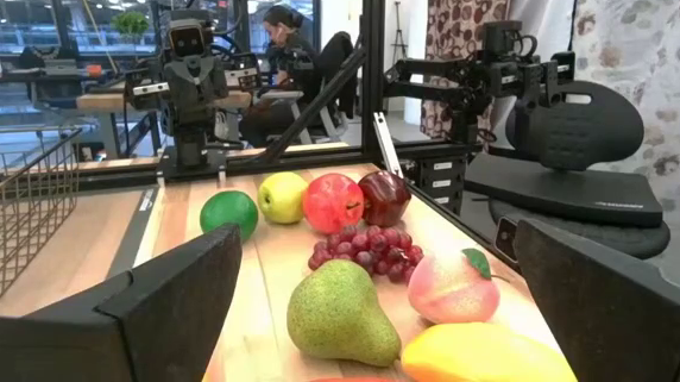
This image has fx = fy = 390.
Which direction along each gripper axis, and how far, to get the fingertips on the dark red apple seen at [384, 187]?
Move the gripper 4.8 centimeters to the right, 15.1 centimeters down and 40.8 centimeters forward.
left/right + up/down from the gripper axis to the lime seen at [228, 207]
The alignment correction needed for the lime seen at [228, 207] in the gripper frame is 15.4 centimeters to the left and 15.2 centimeters down.
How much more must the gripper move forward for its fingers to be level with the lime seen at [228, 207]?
Still 34.1 centimeters.
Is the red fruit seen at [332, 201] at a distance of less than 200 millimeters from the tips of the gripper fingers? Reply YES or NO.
NO
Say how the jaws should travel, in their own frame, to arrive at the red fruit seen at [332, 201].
Measured from the fingertips in the tool frame, the red fruit seen at [332, 201] lies 2.5 centimeters to the left, 15.2 centimeters down and 36.0 centimeters forward.
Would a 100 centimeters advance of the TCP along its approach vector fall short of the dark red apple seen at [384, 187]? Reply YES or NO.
NO
